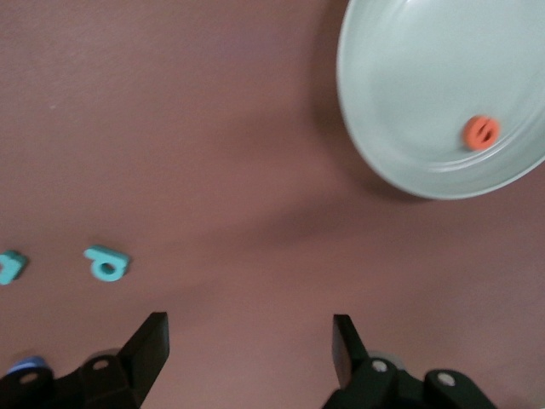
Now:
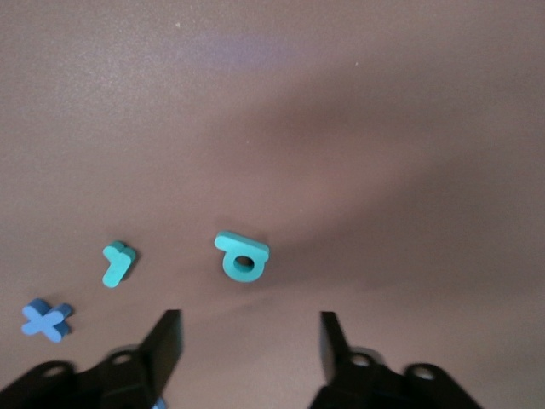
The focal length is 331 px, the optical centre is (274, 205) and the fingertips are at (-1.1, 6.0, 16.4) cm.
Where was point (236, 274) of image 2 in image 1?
[101, 276]
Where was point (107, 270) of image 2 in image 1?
[2, 271]
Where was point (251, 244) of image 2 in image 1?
[114, 255]
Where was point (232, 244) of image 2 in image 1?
[99, 255]
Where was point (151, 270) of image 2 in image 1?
[37, 272]
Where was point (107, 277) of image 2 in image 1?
[1, 276]
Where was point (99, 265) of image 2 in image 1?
out of view
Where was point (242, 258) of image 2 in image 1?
[106, 264]
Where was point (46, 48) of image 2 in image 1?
out of view
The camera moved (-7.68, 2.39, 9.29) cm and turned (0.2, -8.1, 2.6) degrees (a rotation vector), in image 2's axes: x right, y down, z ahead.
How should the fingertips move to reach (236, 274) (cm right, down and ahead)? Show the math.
In image 1: (101, 276)
Lens distortion: small
Without the rotation = (101, 276) rotated by (-0.2, 8.1, -2.6) degrees = (160, 279)
Shift in x = 160 - 236 = -76 px
Pixels from centre = 160 - 274 = -114 px
Depth = (focal length * move right - pixels from centre * move ahead) / shift = (331 * (-7.68) - (-114) * 9.29) / (-76) = (-2542.08 - (-1059.06)) / (-76) = -1483.02 / (-76) = 19.5 cm
Right of the camera = (x - centre x) * depth / focal length = (236 - 274) * 19.5 / 331 = -2.2 cm
Down from the camera = (y - centre y) * depth / focal length = (274 - 205) * 19.5 / 331 = 4.1 cm
From the fingertips = (right, down, depth) - fingertips = (-2.2, 4.1, 19.5) - (-1.1, 6.0, 16.4) = (-1.1, -1.9, 3.1) cm
Between the fingers? no
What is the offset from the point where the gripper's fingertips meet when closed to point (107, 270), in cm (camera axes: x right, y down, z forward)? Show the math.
In image 1: (2, 271)
Lens distortion: small, but the shift is too small to rely on once the turn is undone
Depth ≈ 18.8 cm
Right of the camera = (x - centre x) * depth / focal length = (107 - 274) * 18.8 / 331 = -9.5 cm
Down from the camera = (y - centre y) * depth / focal length = (270 - 205) * 18.8 / 331 = 3.7 cm
From the fingertips = (right, down, depth) - fingertips = (-9.5, 3.7, 18.8) - (-1.1, 6.0, 16.4) = (-8.4, -2.3, 2.4) cm
Between the fingers? no
